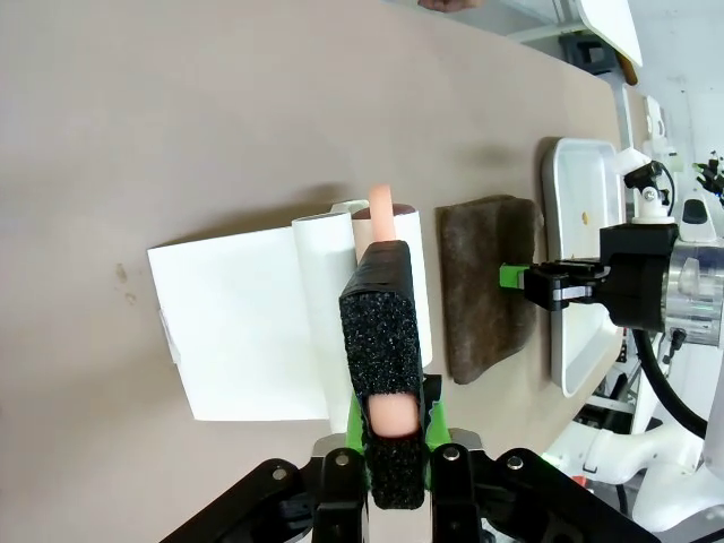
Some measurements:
> Depth of pixel (x=421, y=218) from the viewer?
330 millimeters.
> Would pixel (x=183, y=152) be more than 100 millimeters from the camera in this shot?
Yes.
> Report the point-to-point distance between pixel (x=334, y=184) and pixel (x=183, y=152).
104 millimeters.
> Depth estimate for pixel (x=417, y=72), please.
316 millimeters.
> Q: distance between pixel (x=348, y=263) and pixel (x=36, y=235)?
156 millimeters.
> What's the distance to pixel (x=199, y=25) from the camera position?
197 millimeters.
> depth of pixel (x=348, y=263)
171 millimeters.
> Which is nearer in depth, pixel (x=36, y=235) or pixel (x=334, y=184)?
Pixel (x=36, y=235).
